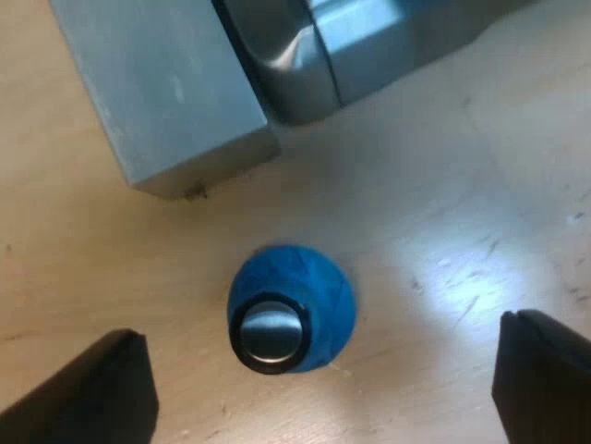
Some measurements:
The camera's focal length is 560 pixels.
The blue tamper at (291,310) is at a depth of 15.1 centimetres.
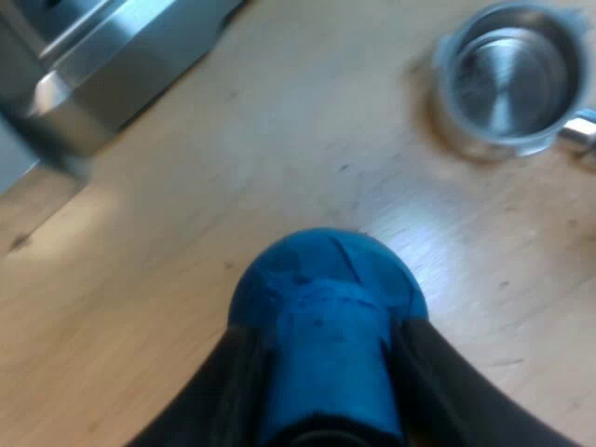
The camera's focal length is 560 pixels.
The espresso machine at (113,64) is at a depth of 22.2 centimetres.
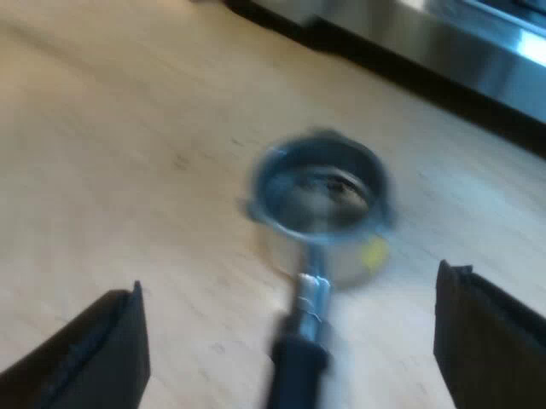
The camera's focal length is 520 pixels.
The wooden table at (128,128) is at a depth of 28.5 centimetres.
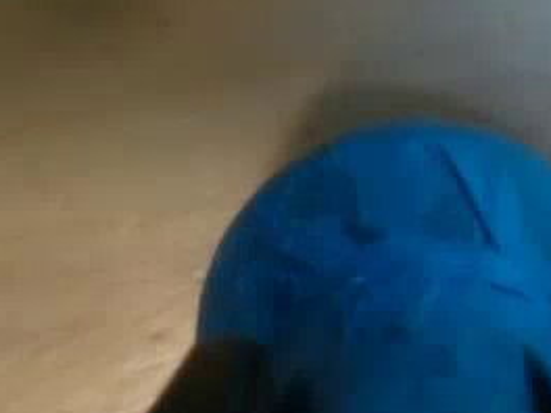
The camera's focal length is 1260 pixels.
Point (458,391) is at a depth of 9.9 centimetres.
